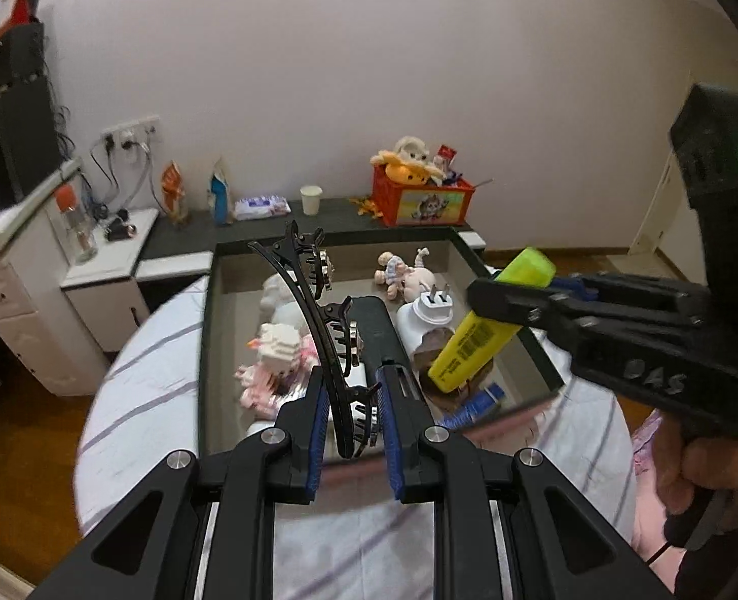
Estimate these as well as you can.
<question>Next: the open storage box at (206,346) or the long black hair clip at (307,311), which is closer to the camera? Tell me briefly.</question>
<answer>The long black hair clip, by the look of it.</answer>
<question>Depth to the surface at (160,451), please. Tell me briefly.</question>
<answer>About 188 mm from the camera.</answer>
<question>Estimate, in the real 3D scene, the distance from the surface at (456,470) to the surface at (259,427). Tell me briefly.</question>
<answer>My estimate is 180 mm.</answer>
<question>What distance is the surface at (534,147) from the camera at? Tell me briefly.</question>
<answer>Close to 1266 mm.</answer>
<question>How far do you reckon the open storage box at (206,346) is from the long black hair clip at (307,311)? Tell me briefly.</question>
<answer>155 mm or so.</answer>
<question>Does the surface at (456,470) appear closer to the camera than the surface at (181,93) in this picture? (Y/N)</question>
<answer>Y.</answer>
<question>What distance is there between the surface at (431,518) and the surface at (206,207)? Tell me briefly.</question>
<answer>approx 1184 mm</answer>
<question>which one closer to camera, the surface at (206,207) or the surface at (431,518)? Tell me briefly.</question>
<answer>That would be the surface at (431,518).</answer>
